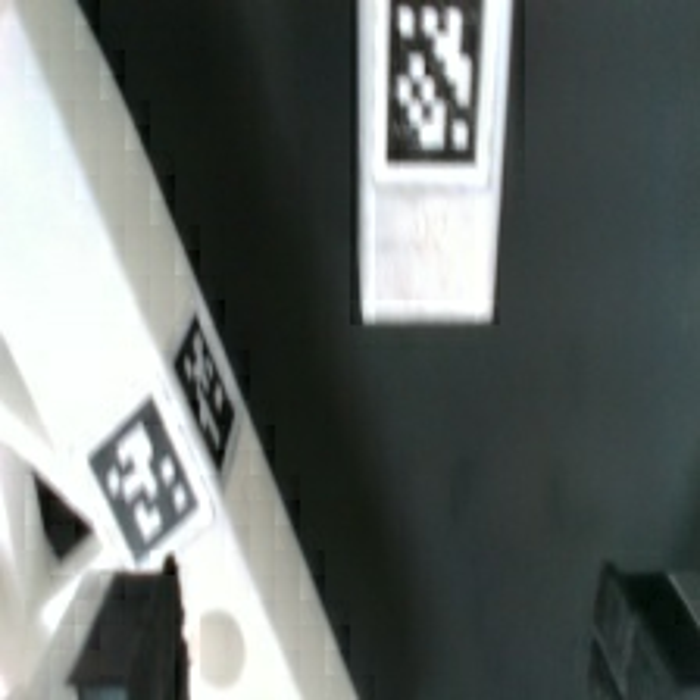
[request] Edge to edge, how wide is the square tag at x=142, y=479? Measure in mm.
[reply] 18 mm
